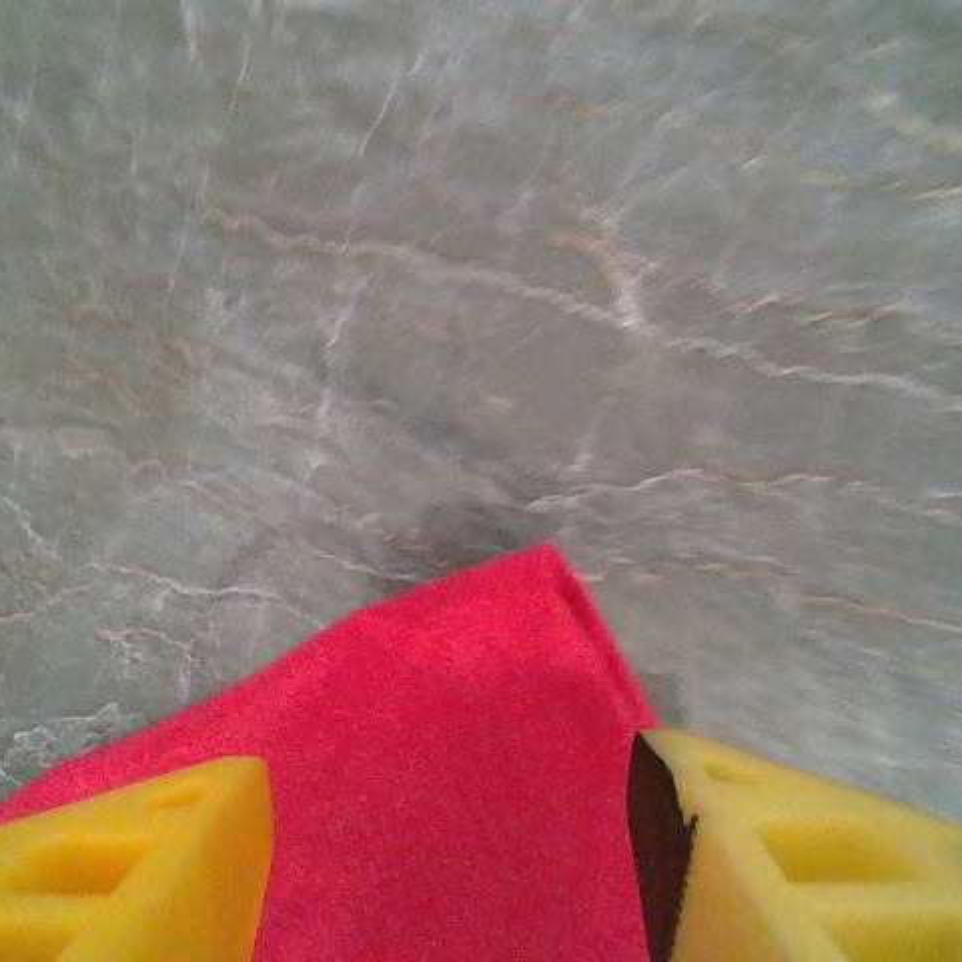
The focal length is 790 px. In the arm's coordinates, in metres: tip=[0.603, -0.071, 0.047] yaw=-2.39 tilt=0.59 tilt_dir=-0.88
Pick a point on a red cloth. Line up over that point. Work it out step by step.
Red cloth: pixel (443, 736)
Spot straight below the gripper: (443, 741)
Error right in the picture ≈ 0.000 m
Error up in the picture ≈ 0.000 m
Picture right, in the arm's axes = (cos(yaw), sin(yaw)) = (cos(-2.39), sin(-2.39)) = (-0.731, -0.683)
Picture up, in the arm's axes = (-sin(yaw), cos(yaw)) = (0.683, -0.731)
Move = error right × picture right + error up × picture up = 0.000 × (-0.731, -0.683) + 0.000 × (0.683, -0.731) = (0.000, 0.000) m
Target = tip + move = (0.603, -0.071) + (0.000, 0.000) = (0.603, -0.071) m
Length of the move = √(0.000² + 0.000²) = 0.000 m
Lined up before moving (within 0.02 m)? 0.000 < 0.02, so yes
